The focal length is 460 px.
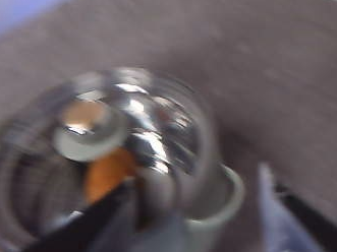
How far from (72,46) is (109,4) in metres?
0.137

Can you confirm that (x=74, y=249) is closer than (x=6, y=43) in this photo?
Yes

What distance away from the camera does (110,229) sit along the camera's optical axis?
4.12 inches

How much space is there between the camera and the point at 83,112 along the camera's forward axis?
448 millimetres

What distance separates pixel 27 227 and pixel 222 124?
0.979ft

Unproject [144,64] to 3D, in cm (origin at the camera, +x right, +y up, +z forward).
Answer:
(-4.2, 10.5, 78.2)

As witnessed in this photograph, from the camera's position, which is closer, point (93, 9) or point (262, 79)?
point (262, 79)

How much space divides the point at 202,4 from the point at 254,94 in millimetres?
271

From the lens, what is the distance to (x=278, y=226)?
0.113 metres

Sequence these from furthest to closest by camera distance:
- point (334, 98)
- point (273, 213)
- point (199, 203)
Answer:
point (334, 98), point (199, 203), point (273, 213)

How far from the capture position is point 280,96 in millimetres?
674

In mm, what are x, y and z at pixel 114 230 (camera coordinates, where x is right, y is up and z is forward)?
(-12, -24, 108)

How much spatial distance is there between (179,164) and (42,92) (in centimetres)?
32.5

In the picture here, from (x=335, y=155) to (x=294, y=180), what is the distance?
65 millimetres

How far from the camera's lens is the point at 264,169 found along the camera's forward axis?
0.596 metres

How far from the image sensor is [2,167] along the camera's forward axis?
1.665 feet

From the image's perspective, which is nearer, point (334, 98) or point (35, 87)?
point (334, 98)

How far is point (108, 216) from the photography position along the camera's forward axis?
0.343 feet

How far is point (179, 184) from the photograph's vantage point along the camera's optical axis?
57.0 centimetres

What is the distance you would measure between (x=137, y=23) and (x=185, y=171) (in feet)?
1.317

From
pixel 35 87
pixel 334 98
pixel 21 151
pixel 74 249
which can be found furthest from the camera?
pixel 35 87

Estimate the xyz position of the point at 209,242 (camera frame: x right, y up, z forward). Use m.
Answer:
(0.043, -0.122, 0.488)

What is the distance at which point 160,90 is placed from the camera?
21.04 inches
